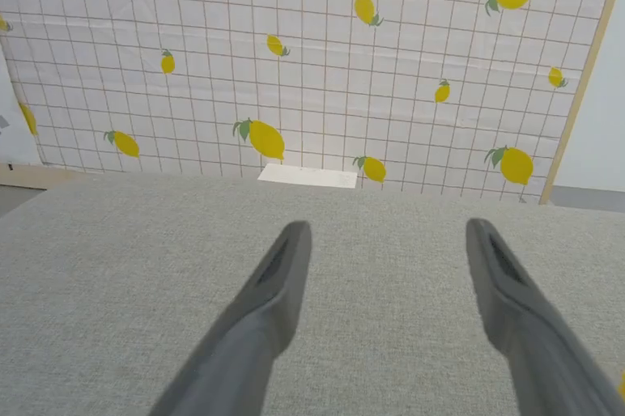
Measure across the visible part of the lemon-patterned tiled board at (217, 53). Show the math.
Real size: about 125.1 cm
Endpoints: (2, 39), (579, 79)
Size in the image = sqrt((579 - 2)^2 + (79 - 39)^2) = 578 px
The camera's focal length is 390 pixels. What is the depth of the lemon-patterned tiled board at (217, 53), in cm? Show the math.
Distance from the camera = focal length * real size / size in the image = 390 * 125.1 / 578 = 84.4 cm
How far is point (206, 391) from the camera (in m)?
0.06
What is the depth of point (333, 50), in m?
0.82
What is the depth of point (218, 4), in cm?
78.0
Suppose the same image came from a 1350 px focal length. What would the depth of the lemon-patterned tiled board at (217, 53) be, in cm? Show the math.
Distance from the camera = focal length * real size / size in the image = 1350 * 125.1 / 578 = 292.2 cm
